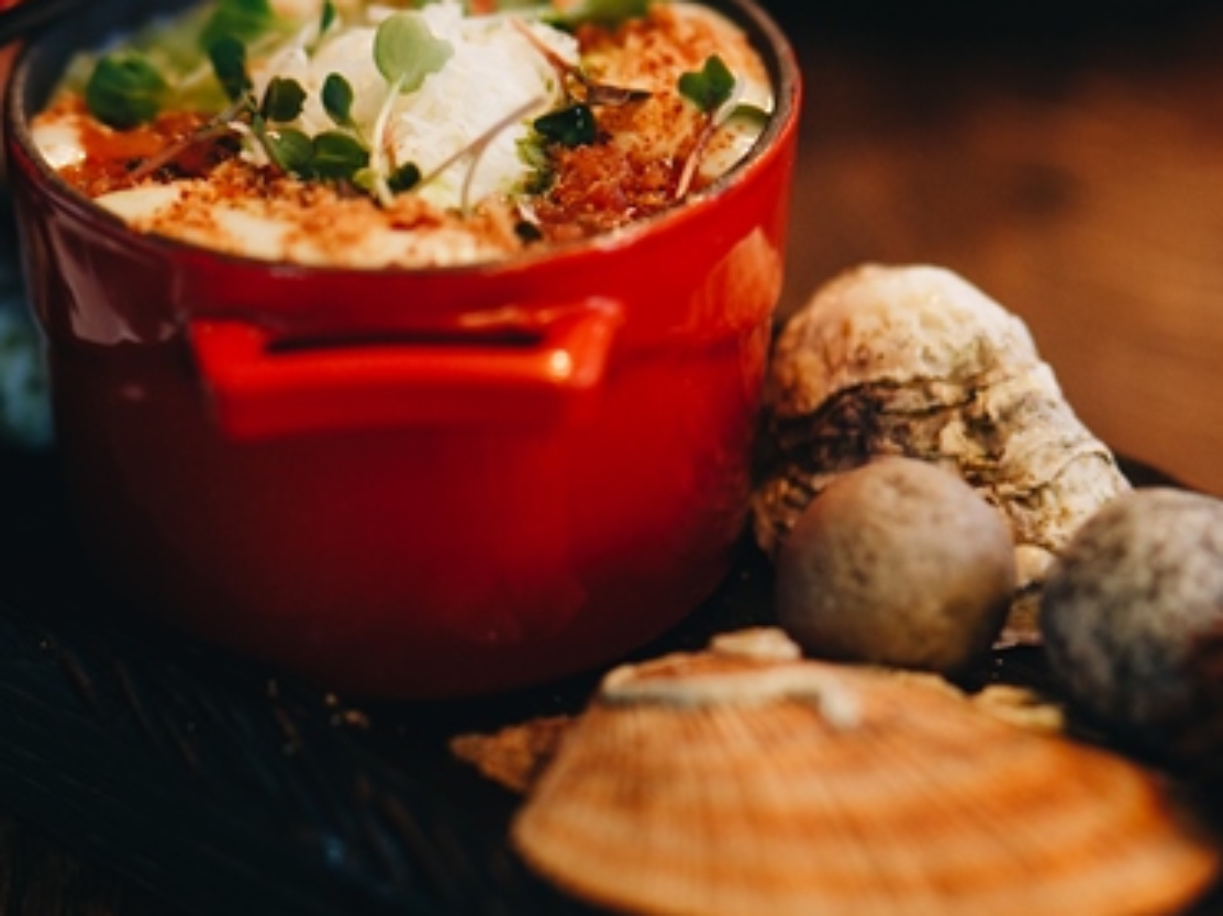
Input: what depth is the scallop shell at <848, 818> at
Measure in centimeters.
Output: 31.8 cm
